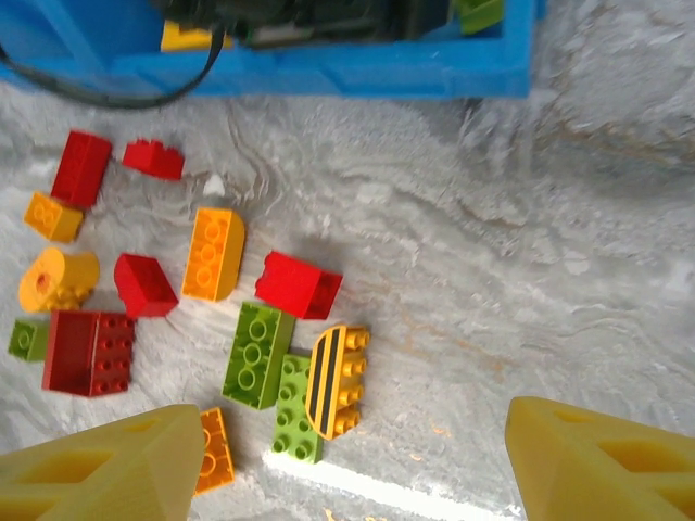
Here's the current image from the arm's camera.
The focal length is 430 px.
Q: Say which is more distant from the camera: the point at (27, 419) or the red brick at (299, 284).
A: The point at (27, 419).
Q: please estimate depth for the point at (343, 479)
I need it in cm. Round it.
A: 26 cm.
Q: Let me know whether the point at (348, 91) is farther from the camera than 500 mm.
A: No.
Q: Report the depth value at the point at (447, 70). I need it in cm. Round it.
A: 22 cm.
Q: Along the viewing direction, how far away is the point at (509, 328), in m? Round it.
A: 0.23 m.
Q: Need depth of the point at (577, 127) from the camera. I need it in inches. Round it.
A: 9 in.
